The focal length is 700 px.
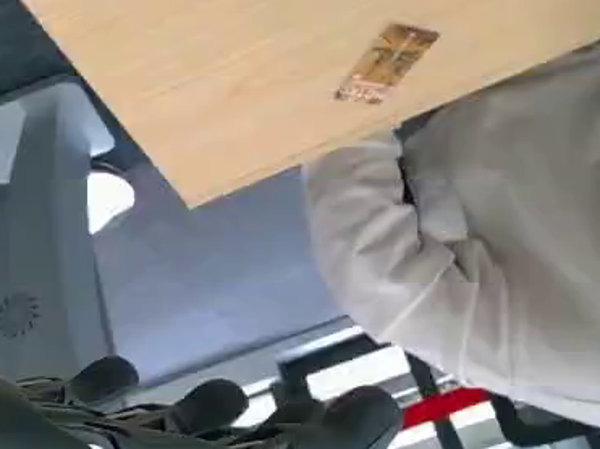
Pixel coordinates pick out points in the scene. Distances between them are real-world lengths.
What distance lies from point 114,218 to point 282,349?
1709 mm

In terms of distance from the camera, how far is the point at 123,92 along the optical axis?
50.9 cm

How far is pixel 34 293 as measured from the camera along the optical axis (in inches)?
50.43

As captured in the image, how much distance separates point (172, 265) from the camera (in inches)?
94.19

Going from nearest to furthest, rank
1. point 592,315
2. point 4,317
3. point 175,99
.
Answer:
1. point 175,99
2. point 592,315
3. point 4,317

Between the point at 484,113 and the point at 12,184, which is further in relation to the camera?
the point at 12,184

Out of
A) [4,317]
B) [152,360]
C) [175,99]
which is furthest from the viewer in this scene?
[152,360]

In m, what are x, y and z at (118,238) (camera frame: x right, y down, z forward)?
(-0.568, 0.042, 2.128)

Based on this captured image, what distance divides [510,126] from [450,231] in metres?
0.145

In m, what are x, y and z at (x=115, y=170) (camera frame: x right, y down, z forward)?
(-0.496, -0.146, 1.829)

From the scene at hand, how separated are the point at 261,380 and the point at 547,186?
9.872 ft

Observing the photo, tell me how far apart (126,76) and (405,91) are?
0.834 feet

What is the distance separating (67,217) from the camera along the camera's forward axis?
141.6cm

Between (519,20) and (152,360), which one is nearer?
(519,20)

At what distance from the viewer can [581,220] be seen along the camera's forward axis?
0.812 m

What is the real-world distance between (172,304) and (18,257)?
1386 millimetres

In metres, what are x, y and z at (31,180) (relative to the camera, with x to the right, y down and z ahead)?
(-0.562, -0.094, 1.403)

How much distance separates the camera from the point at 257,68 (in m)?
0.539

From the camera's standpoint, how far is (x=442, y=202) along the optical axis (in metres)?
0.909

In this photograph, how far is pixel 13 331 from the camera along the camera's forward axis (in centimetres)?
125.0

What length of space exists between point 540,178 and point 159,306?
6.684 feet

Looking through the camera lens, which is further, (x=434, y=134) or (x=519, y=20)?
(x=434, y=134)

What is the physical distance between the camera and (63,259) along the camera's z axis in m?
1.332
